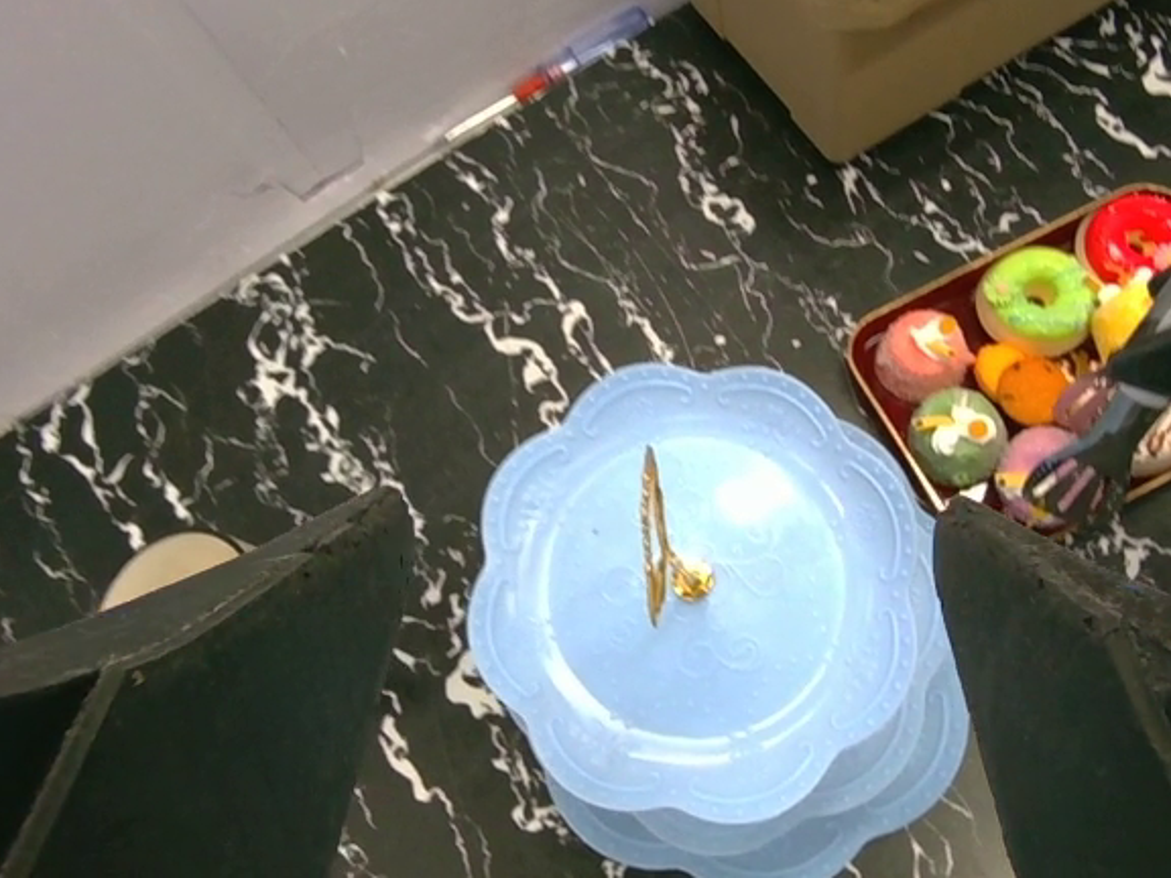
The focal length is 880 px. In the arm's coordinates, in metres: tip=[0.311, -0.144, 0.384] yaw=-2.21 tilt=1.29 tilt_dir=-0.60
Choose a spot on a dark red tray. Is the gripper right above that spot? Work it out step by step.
Dark red tray: at (948, 293)
Spot straight below the gripper: (724, 642)
Error right in the picture ~ 0.133 m
Error up in the picture ~ 0.238 m
Picture right, in the arm's axes = (cos(yaw), sin(yaw)) = (cos(-2.21), sin(-2.21)) = (-0.597, -0.803)
Picture up, in the arm's axes = (-sin(yaw), cos(yaw)) = (0.803, -0.597)
Move = error right * picture right + error up * picture up = 0.133 * (-0.597, -0.803) + 0.238 * (0.803, -0.597) = (0.112, -0.249) m
Target = tip + move = (0.311, -0.144) + (0.112, -0.249) = (0.423, -0.393) m
Length of the move = sqrt(0.112**2 + (-0.249)**2) = 0.273 m
Lined up (within 0.02 m)? 0.273 >= 0.02, so no
